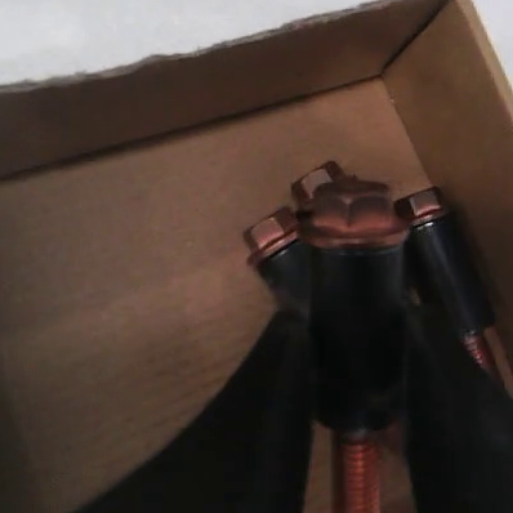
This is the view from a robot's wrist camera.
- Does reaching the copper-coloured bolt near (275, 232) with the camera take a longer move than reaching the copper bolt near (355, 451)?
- yes
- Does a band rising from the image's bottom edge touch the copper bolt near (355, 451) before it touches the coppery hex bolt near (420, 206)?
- yes
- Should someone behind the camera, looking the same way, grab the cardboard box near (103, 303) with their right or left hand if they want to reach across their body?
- right
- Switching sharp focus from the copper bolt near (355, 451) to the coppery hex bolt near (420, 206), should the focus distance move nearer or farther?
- farther
